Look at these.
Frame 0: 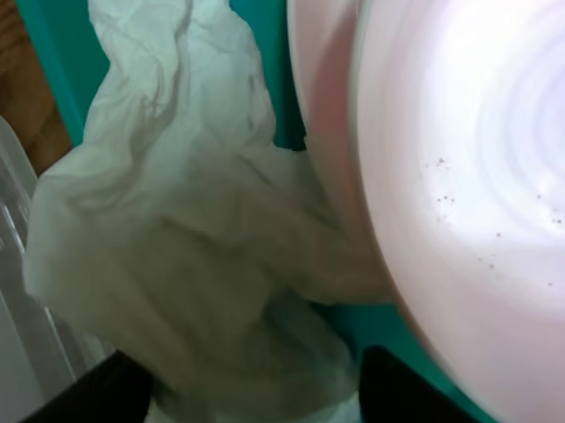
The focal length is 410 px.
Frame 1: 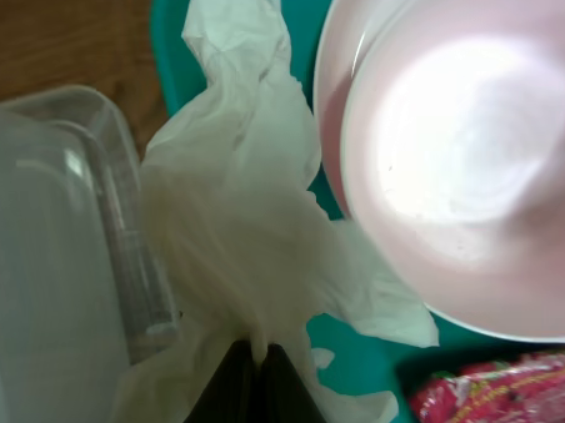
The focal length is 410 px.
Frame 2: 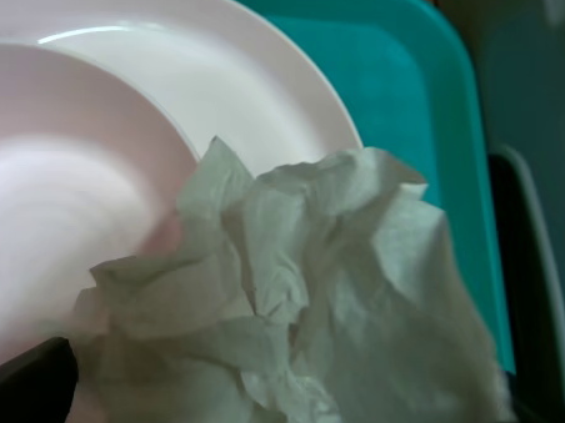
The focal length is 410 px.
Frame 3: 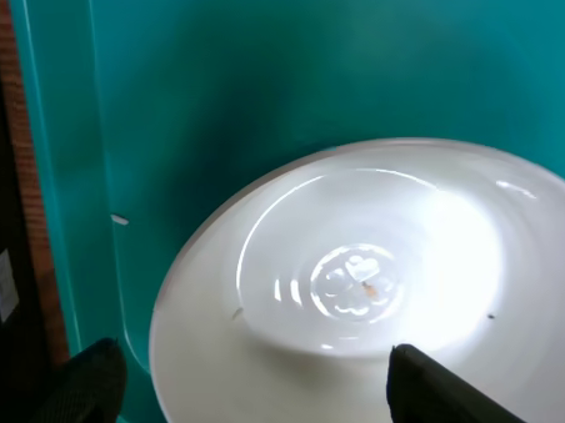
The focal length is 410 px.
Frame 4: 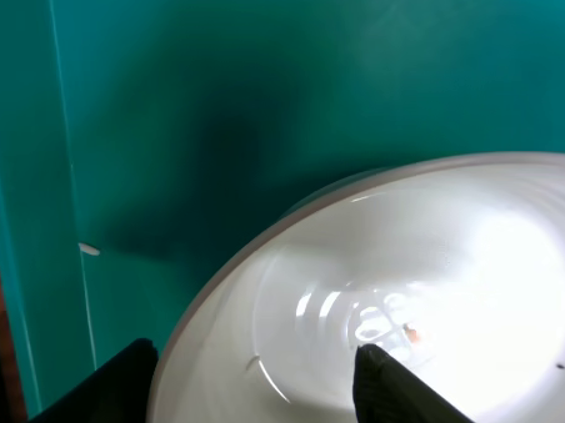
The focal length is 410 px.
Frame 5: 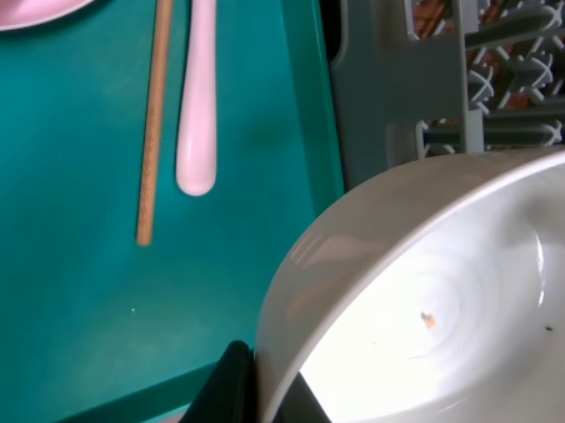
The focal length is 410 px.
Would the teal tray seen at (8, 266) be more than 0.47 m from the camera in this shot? No.
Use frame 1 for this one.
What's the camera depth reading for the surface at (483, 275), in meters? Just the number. 0.169
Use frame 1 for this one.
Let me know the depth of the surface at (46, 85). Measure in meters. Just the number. 0.190
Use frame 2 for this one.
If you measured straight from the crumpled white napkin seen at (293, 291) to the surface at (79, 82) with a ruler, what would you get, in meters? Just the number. 0.102
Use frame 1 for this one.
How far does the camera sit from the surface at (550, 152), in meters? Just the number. 0.165
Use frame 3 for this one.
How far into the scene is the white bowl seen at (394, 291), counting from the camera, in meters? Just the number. 0.144
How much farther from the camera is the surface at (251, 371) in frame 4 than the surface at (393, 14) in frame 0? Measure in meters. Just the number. 0.024
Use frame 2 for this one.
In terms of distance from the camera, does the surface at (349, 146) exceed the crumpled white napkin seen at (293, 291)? Yes.
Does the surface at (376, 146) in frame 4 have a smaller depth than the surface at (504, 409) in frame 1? Yes.
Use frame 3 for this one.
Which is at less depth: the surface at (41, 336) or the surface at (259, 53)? surface at (259, 53)
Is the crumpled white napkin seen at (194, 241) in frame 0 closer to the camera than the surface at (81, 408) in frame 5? Yes.
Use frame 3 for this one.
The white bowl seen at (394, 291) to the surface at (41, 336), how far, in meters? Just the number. 0.138
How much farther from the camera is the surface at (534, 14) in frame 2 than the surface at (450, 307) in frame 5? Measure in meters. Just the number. 0.038
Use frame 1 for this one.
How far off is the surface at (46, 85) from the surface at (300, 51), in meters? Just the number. 0.123
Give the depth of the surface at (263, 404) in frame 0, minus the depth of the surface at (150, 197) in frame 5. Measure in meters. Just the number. -0.120
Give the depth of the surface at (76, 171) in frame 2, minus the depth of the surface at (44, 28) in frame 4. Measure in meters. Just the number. 0.049
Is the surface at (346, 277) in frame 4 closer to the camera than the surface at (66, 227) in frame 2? Yes.
